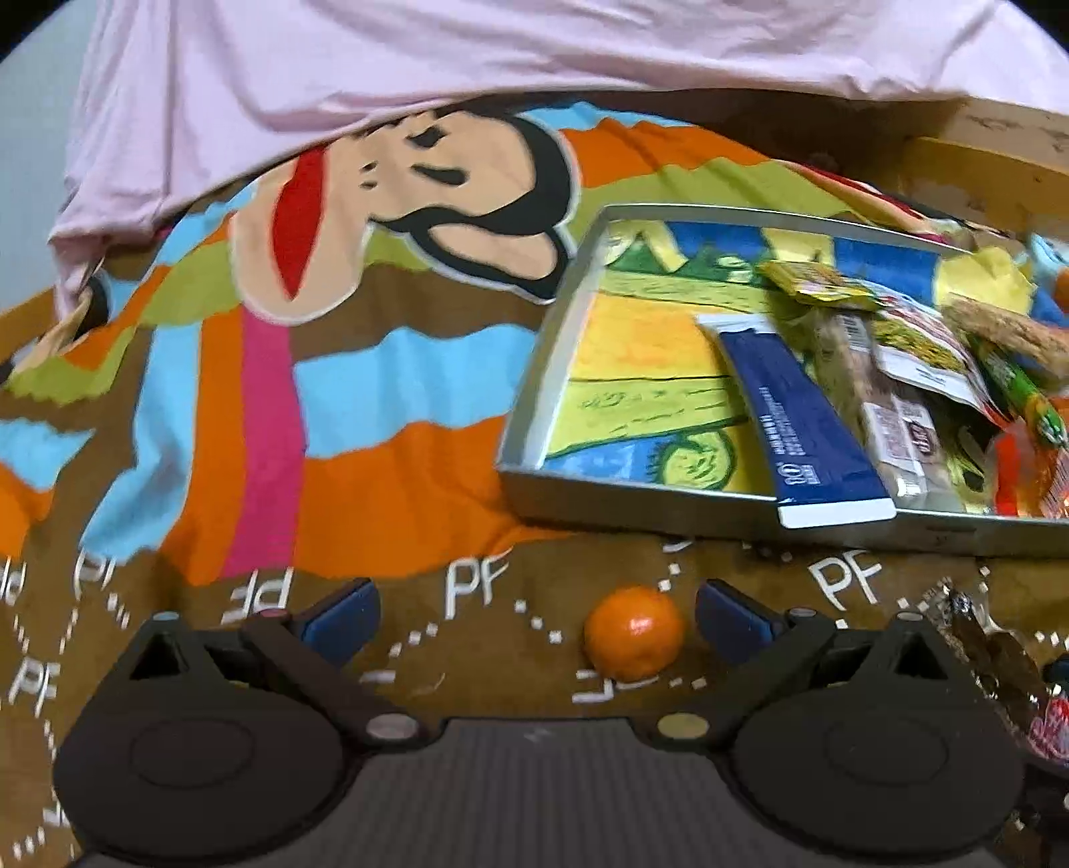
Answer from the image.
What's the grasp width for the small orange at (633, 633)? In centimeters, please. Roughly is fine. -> 3 cm
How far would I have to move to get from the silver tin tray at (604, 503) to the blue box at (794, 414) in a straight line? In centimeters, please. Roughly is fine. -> 9 cm
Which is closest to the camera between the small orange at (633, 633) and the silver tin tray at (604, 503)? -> the small orange
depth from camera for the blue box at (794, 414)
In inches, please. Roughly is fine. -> 7 in
